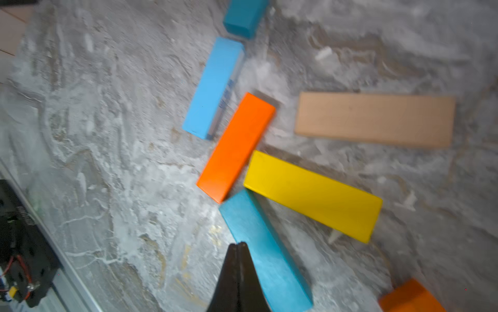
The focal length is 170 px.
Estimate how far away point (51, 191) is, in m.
0.246
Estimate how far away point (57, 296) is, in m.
0.226
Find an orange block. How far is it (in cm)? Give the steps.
Pixel: (253, 115)
Endpoints: (208, 194), (262, 100)
Apparent size = sqrt((262 - 208)^2 + (194 - 100)^2) = 108 px
Real size ≈ 8.8 cm
Distance = focal length * real size / apparent size = 170 * 8.8 / 108 = 13.9 cm
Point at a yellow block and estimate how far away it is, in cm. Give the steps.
Pixel: (332, 203)
Endpoints: (303, 214), (320, 175)
Apparent size = sqrt((320 - 303)^2 + (214 - 175)^2) = 43 px
Real size ≈ 2.9 cm
Distance = focal length * real size / apparent size = 170 * 2.9 / 43 = 11.5 cm
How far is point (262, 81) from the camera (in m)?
0.160
